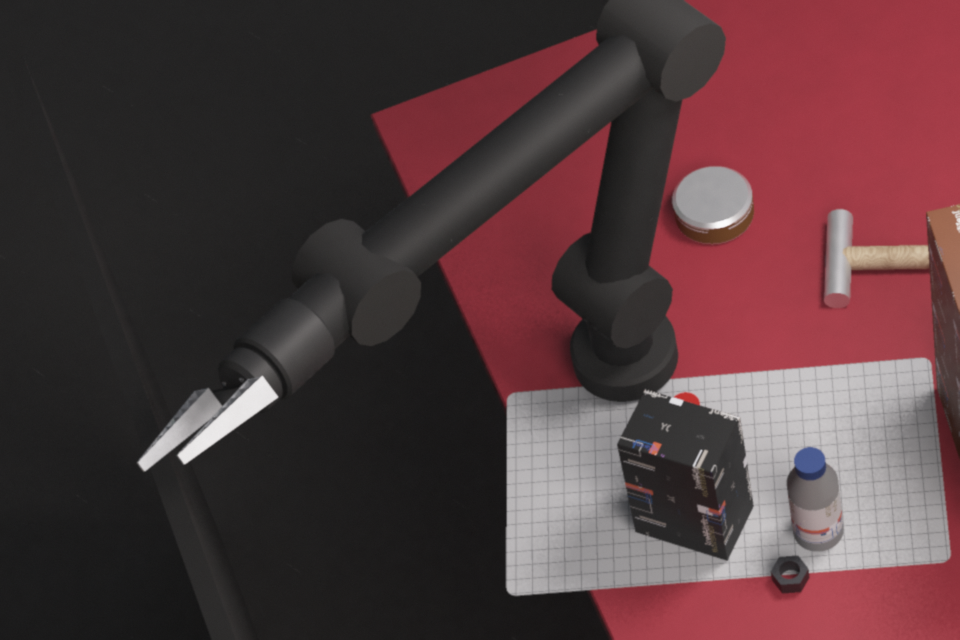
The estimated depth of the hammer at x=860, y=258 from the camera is 3.15 m.
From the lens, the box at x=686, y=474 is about 2.88 m away.
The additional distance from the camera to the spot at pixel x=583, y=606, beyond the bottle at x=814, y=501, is 0.84 m.
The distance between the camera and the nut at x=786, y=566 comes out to 2.96 m.
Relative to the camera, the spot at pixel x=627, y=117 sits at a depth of 2.89 m.
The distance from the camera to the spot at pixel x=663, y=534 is 3.00 m.
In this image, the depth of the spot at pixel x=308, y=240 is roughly 2.83 m.
